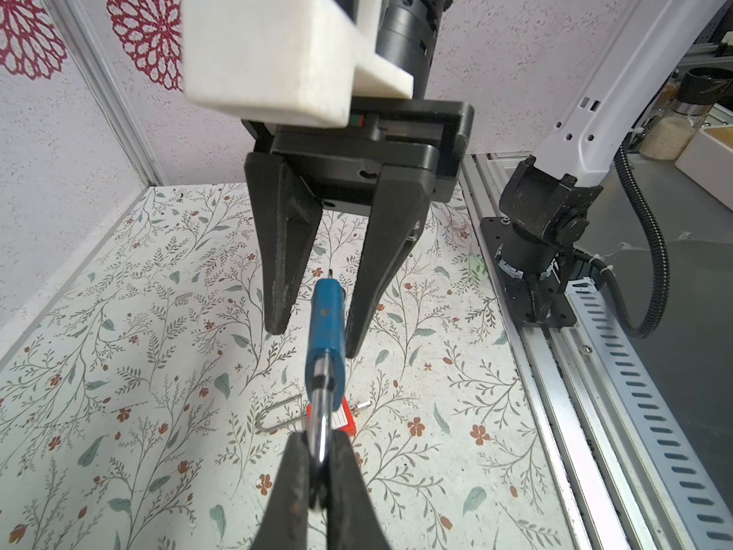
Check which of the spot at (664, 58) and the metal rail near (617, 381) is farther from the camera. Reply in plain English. Farther: the metal rail near (617, 381)
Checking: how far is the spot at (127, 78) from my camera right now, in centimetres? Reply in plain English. Maybe 57.3 cm.
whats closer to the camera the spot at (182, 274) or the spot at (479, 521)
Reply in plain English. That's the spot at (479, 521).
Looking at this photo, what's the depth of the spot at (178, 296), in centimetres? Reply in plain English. Roughly 45.9 cm from the viewpoint.
